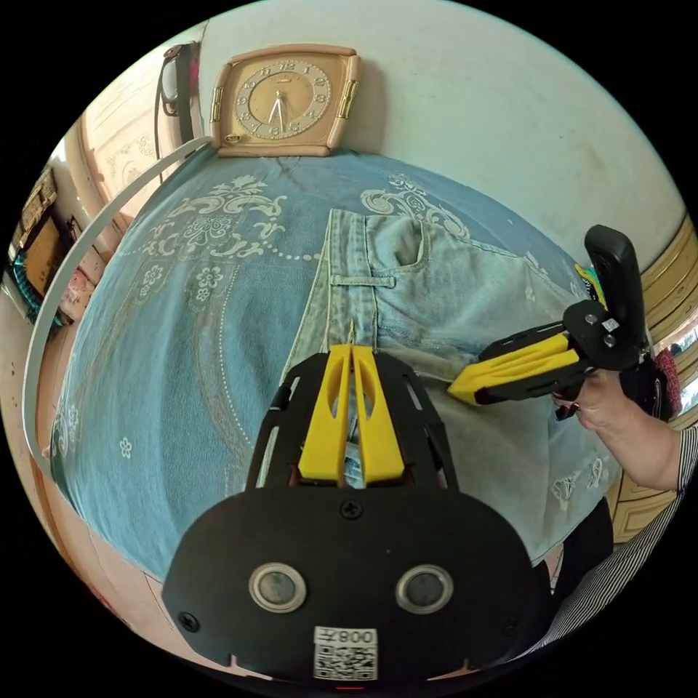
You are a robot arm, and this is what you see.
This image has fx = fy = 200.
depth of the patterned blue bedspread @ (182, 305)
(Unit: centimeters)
about 32.5 cm
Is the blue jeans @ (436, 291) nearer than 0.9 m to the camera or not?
yes
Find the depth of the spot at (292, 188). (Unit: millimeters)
about 513 mm
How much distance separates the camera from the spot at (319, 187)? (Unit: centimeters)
about 53.1 cm
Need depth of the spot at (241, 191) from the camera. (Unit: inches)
about 19.0 in
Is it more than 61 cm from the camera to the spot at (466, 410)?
no
